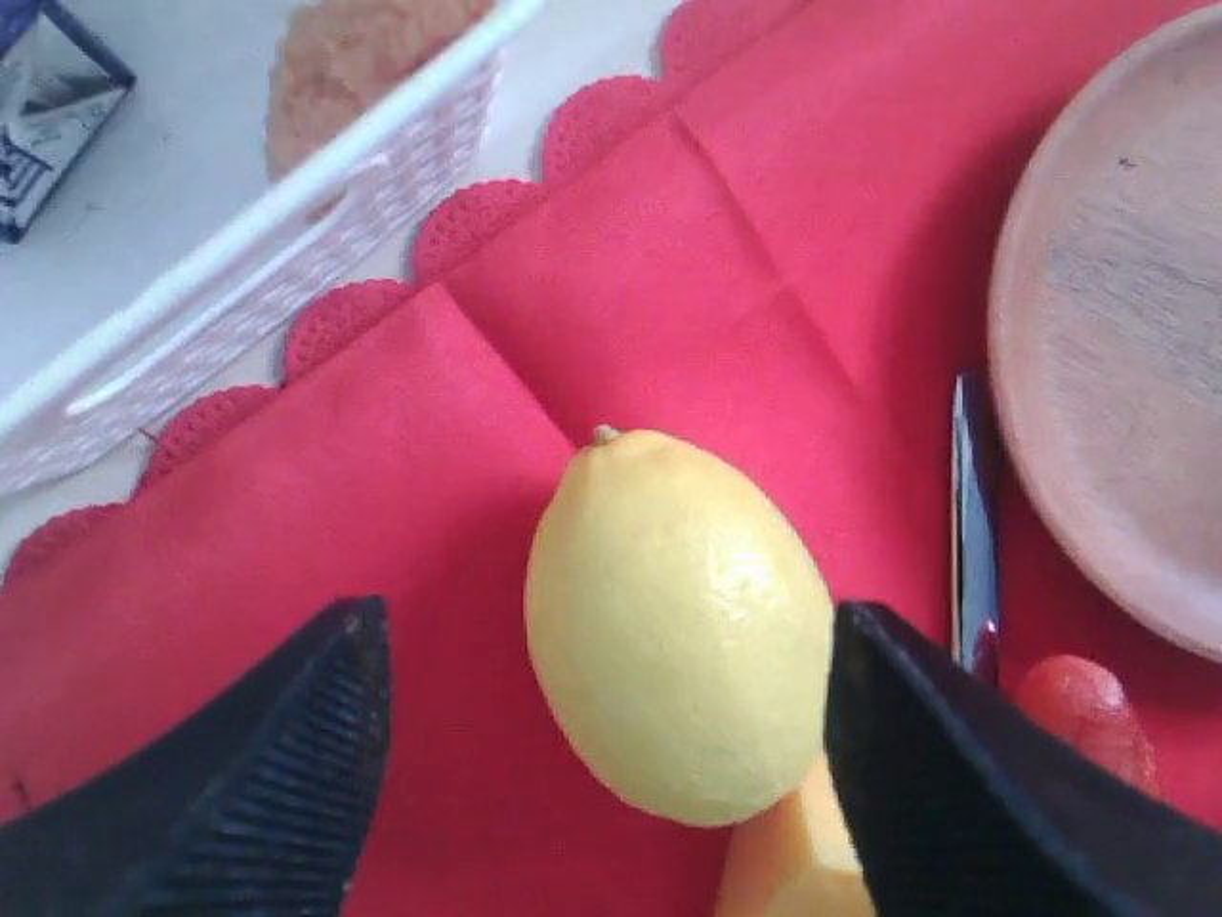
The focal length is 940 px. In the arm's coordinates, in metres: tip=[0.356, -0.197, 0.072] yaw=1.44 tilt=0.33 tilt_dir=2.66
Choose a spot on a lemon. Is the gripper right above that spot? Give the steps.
Lemon: pixel (680, 602)
Going straight down, the gripper lands at: (591, 593)
Offset right in the picture ≈ 0.014 m
Offset up in the picture ≈ 0.000 m
Picture right, in the arm's axes = (cos(yaw), sin(yaw)) = (cos(1.44), sin(1.44)) = (0.130, 0.991)
Picture up, in the arm's axes = (-sin(yaw), cos(yaw)) = (-0.991, 0.130)
Move = offset right · picture right + offset up · picture up = 0.014 · (0.130, 0.991) + 0.000 · (-0.991, 0.130) = (0.002, 0.014) m
Goal = tip + move = (0.356, -0.197) + (0.002, 0.014) = (0.358, -0.183) m
Distance to move = √(0.002² + 0.014²) = 0.014 m
Lined up (within 0.02 m)? 0.014 < 0.02, so yes
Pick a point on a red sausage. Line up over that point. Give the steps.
Red sausage: pixel (1072, 696)
Going straight down, the gripper lands at: (591, 593)
Offset right in the picture ≈ 0.097 m
Offset up in the picture ≈ -0.028 m
Picture right, in the arm's axes = (cos(yaw), sin(yaw)) = (cos(1.44), sin(1.44)) = (0.130, 0.991)
Picture up, in the arm's axes = (-sin(yaw), cos(yaw)) = (-0.991, 0.130)
Move = offset right · picture right + offset up · picture up = 0.097 · (0.130, 0.991) + (-0.028) · (-0.991, 0.130) = (0.040, 0.092) m
Goal = tip + move = (0.356, -0.197) + (0.040, 0.092) = (0.396, -0.105) m
Distance to move = √(0.040² + 0.092²) = 0.100 m
Lined up to begin with (within 0.02 m)? 0.100 ≥ 0.02, so no
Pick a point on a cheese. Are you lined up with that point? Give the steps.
Cheese: pixel (791, 860)
Going straight down, the gripper lands at: (591, 593)
Offset right in the picture ≈ 0.037 m
Offset up in the picture ≈ -0.051 m
Picture right, in the arm's axes = (cos(yaw), sin(yaw)) = (cos(1.44), sin(1.44)) = (0.130, 0.991)
Picture up, in the arm's axes = (-sin(yaw), cos(yaw)) = (-0.991, 0.130)
Move = offset right · picture right + offset up · picture up = 0.037 · (0.130, 0.991) + (-0.051) · (-0.991, 0.130) = (0.055, 0.030) m
Goal = tip + move = (0.356, -0.197) + (0.055, 0.030) = (0.411, -0.167) m
Distance to move = √(0.055² + 0.030²) = 0.063 m
Lined up (within 0.02 m)? 0.063 ≥ 0.02, so no
